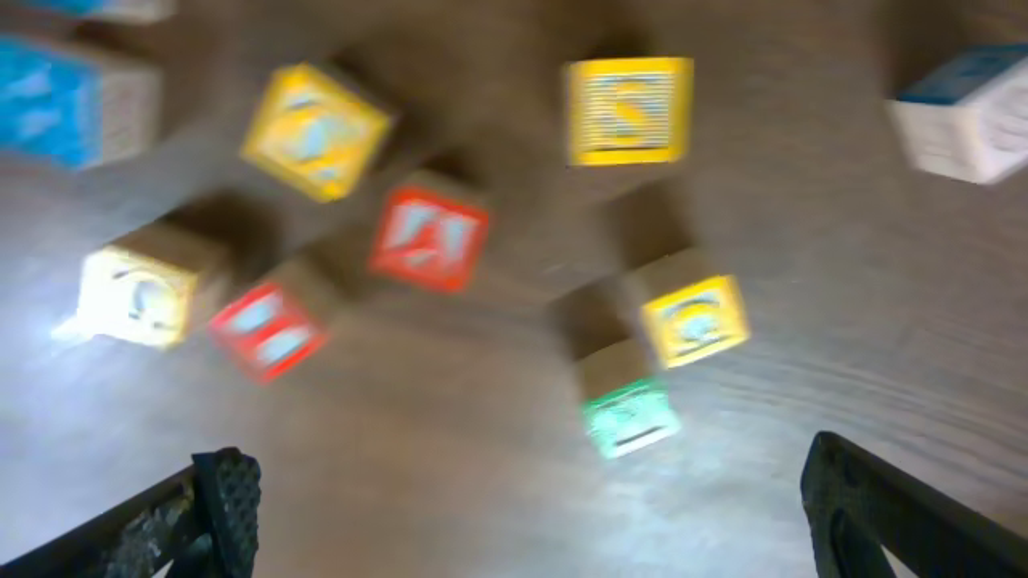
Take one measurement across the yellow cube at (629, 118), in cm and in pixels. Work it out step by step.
Physical size ≈ 3.0 cm
Edges: (629, 58), (629, 164)
Apparent size = 164 − 58 = 106 px
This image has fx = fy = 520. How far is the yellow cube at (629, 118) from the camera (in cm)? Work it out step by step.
Depth = focal length × physical size / apparent size = 520 × 3.0 / 106 = 14.7 cm
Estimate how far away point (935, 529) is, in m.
0.06
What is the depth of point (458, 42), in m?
0.18
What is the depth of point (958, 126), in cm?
16.3
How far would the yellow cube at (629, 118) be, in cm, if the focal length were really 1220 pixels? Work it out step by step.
Depth = focal length × physical size / apparent size = 1220 × 3.0 / 106 = 34.5 cm
